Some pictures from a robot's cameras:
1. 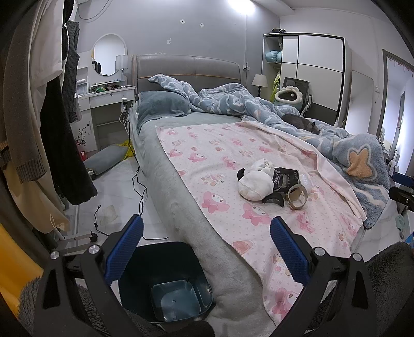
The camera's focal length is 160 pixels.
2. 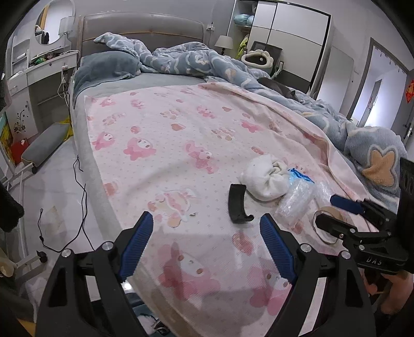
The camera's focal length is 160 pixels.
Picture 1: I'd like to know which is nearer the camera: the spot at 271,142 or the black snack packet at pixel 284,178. The black snack packet at pixel 284,178
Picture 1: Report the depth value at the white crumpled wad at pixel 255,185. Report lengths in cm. 32.0 cm
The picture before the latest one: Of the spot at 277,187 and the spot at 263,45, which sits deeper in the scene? The spot at 263,45
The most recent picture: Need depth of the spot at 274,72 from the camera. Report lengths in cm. 162.6 cm
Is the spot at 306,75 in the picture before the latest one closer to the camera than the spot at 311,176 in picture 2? No
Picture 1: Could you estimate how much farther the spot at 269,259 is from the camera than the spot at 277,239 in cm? 10.1 cm
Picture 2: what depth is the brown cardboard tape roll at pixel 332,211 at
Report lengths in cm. 16.2 cm
